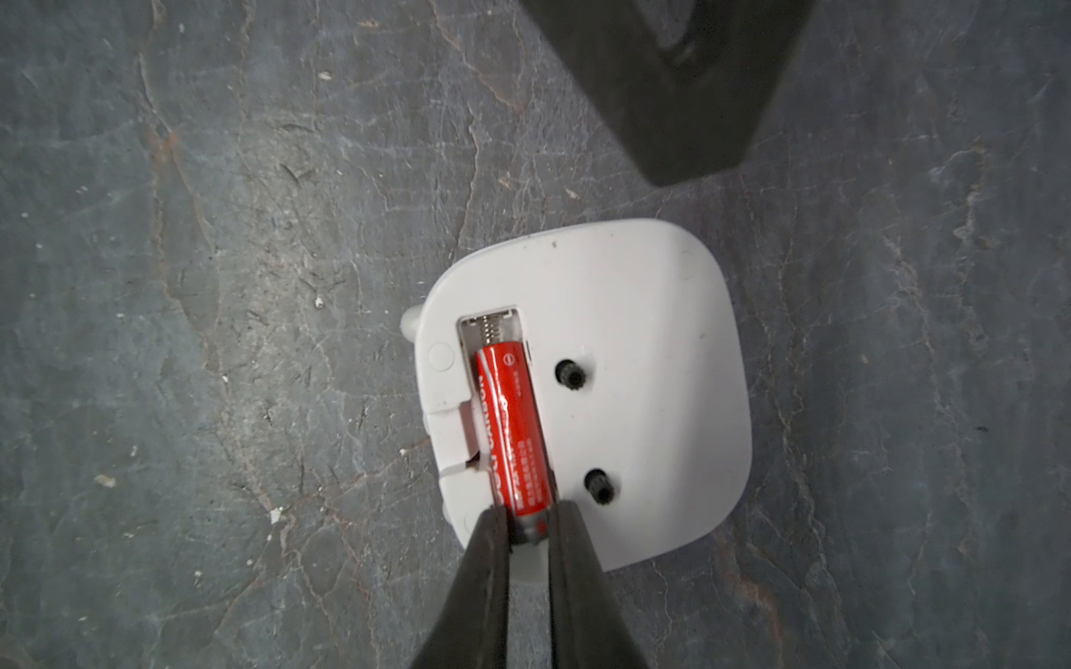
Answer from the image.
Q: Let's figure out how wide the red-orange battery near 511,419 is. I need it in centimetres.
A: around 1.4 cm
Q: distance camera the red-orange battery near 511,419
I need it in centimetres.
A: around 9.9 cm
